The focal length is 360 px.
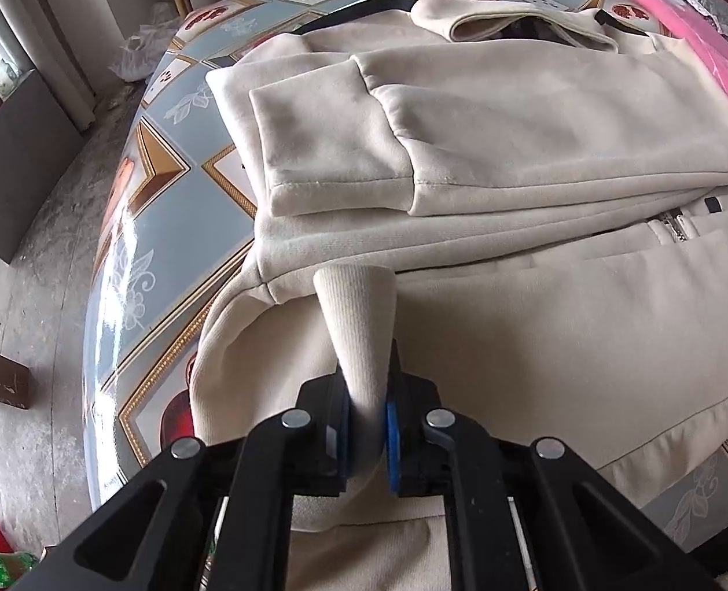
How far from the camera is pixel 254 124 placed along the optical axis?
18.1cm

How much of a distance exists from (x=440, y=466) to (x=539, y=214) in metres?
0.123

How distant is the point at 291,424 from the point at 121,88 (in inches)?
67.34

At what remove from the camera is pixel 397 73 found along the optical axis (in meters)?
0.188

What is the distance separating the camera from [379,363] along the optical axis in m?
0.100

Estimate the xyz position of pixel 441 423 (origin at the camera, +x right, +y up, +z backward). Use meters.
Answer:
(0.018, -0.030, -0.078)

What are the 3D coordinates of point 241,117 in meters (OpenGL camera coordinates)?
(-0.075, 0.106, -0.186)

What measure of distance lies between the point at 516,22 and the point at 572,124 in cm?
13.2

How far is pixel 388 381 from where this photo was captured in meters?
0.100

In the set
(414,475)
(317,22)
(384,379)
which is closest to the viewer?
(414,475)

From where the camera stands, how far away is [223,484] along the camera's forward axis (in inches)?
2.74

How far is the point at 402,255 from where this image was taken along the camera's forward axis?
0.141m

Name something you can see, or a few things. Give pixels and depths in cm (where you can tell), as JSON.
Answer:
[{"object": "patterned table", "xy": [163, 220], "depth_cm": 18.0}, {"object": "dark cabinet", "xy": [19, 157]}, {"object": "large cream jacket", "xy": [511, 140], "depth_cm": 16.9}]

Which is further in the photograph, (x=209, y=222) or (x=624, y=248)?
(x=209, y=222)

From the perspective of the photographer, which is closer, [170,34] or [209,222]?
[209,222]

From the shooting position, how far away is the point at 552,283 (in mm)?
134

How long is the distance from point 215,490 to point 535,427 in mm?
108

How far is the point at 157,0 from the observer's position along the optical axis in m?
0.974
